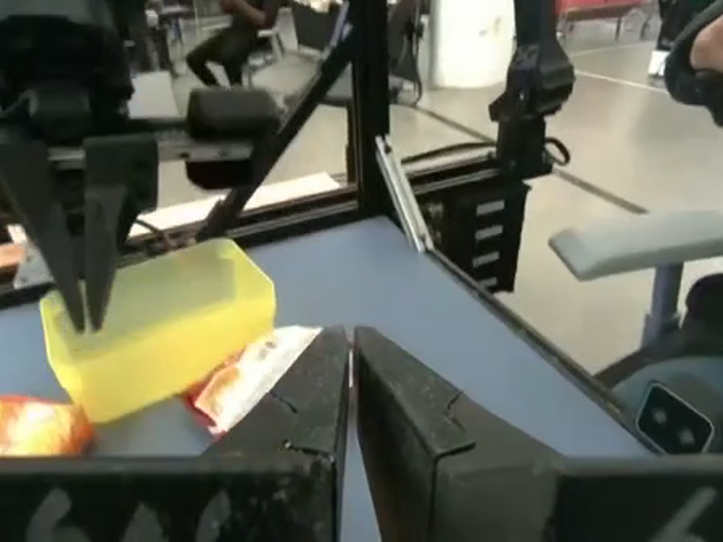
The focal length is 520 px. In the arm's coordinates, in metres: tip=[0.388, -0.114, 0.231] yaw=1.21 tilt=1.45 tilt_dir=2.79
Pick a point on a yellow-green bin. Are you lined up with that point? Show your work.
Yellow-green bin: at (171, 327)
Where the gripper would land if lowered straight down: below the image
Error right in the image ~ -0.128 m
Error up in the image ~ 0.250 m
Image right, in the arm's axes = (cos(yaw), sin(yaw)) = (cos(1.21), sin(1.21)) = (0.353, 0.936)
Image up, in the arm's axes = (-sin(yaw), cos(yaw)) = (-0.936, 0.353)
Move = error right * image right + error up * image up = -0.128 * (0.353, 0.936) + 0.250 * (-0.936, 0.353) = (-0.279, -0.032) m
Goal = tip + move = (0.388, -0.114) + (-0.279, -0.032) = (0.109, -0.146) m
Length of the move = sqrt((-0.279)**2 + (-0.032)**2) = 0.281 m
Lined up (within 0.02 m)? 0.281 >= 0.02, so no
